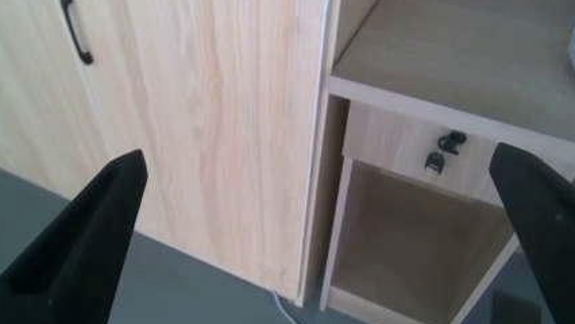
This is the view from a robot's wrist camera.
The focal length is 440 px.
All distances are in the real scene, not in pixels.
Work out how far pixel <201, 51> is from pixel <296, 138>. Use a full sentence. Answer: Between pixel <201, 51> and pixel <296, 138>, the distance is 17.9 centimetres.
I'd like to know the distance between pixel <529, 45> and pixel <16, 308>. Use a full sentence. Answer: In the real scene, pixel <529, 45> and pixel <16, 308> are separated by 68.2 centimetres, point to point.
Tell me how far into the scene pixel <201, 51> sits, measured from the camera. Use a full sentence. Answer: From the lens, pixel <201, 51> is about 61.2 centimetres away.
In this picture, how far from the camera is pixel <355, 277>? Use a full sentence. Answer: From where the picture was taken, pixel <355, 277> is about 97.7 centimetres away.
